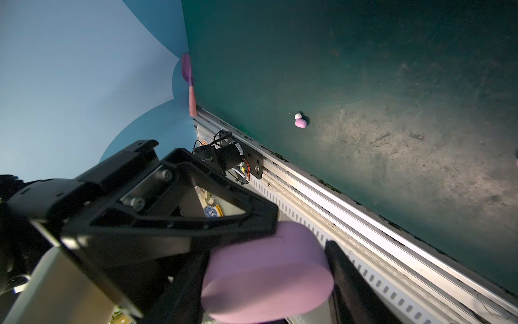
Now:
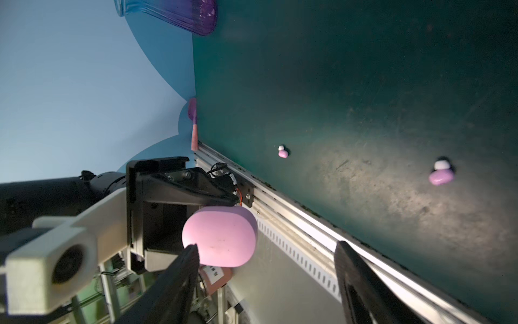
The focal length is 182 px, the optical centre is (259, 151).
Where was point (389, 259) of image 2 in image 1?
[427, 244]
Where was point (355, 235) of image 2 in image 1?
[384, 216]
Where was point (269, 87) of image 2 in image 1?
[284, 35]
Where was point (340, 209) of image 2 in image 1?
[371, 189]
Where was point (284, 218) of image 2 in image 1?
[298, 192]
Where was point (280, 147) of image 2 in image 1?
[297, 115]
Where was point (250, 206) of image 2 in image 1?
[259, 177]
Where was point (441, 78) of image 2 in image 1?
out of view
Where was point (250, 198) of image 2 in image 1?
[259, 169]
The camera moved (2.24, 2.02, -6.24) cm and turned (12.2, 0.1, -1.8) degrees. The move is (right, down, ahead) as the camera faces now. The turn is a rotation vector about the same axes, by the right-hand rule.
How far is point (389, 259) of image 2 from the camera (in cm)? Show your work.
In image 1: (427, 244)
Lens distortion: small, but non-square pixels can throw off triangulation
Estimated depth ≈ 27.2 cm
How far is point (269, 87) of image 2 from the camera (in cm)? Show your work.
In image 1: (284, 35)
Lens distortion: small, but non-square pixels can throw off triangulation
Estimated depth ≈ 39.5 cm
